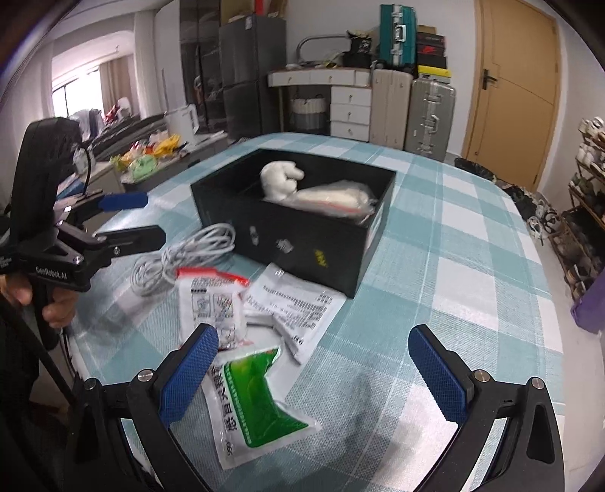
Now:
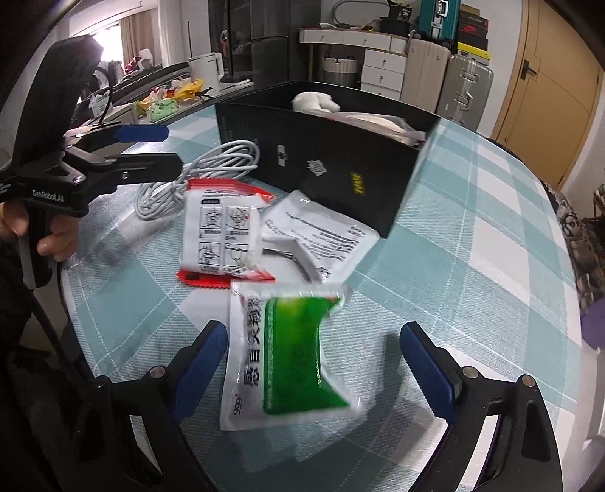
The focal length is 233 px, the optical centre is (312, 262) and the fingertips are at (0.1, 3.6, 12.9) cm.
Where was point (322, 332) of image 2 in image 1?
[302, 387]
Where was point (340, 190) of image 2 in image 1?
[307, 264]
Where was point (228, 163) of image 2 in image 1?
[208, 247]
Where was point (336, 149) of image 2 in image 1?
[298, 231]
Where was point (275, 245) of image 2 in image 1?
[257, 319]
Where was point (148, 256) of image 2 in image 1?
[149, 330]
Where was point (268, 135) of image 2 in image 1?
[240, 218]
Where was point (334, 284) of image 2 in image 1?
[307, 350]
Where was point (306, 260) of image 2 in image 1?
[283, 330]
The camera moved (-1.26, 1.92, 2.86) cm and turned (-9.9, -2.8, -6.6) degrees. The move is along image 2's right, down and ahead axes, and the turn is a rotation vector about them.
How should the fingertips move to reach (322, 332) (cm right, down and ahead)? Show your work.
Same point in image 1: (302, 387)
Lens distortion: too large to triangulate
Depth by eye ≈ 12.2 cm
Right of the camera = (x - centre x) × depth / focal length = (322 - 312) × 12.2 / 233 = 0.5 cm
Down from the camera = (y - centre y) × depth / focal length = (332 - 262) × 12.2 / 233 = 3.7 cm
Offset = (right, down, depth) - fingertips = (0.5, 3.7, 12.2) - (0.1, 3.6, 12.9) = (0.4, 0.1, -0.7) cm
Between the fingers? yes
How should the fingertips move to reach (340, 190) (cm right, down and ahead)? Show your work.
Same point in image 1: (307, 264)
Lens distortion: small
Without the rotation = (307, 264) rotated by (9.9, 2.8, 6.6) degrees = (321, 224)
Disparity in y = 224 - 190 = 34 px
Pixels from centre = 224 - 262 = -38 px
Depth = (focal length × move down - pixels from centre × move ahead) / disparity = (233 × 1.92 - (-38) × 2.86) / 34 = (447.36 - (-108.68)) / 34 = 556.04 / 34 = 16.4 cm
Right of the camera = (x - centre x) × depth / focal length = (340 - 312) × 16.4 / 233 = 2.0 cm
Down from the camera = (y - centre y) × depth / focal length = (190 - 262) × 16.4 / 233 = -5.1 cm
Offset = (right, down, depth) - fingertips = (2.0, -5.1, 16.4) - (0.1, 3.6, 12.9) = (1.9, -8.7, 3.5) cm
Between the fingers? no
